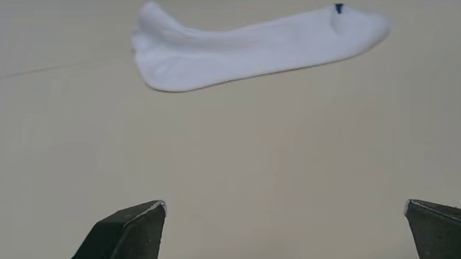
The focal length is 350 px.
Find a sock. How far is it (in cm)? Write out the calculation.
Pixel: (179, 58)
Edge pixels: (133, 46), (368, 49)
Size in the image = sqrt((368 - 133)^2 + (49 - 46)^2) = 235 px
Actual size: about 19.5 cm
Distance = focal length * actual size / size in the image = 350 * 19.5 / 235 = 29.0 cm
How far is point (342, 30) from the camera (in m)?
0.296
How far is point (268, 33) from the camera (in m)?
0.303
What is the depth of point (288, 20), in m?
0.318
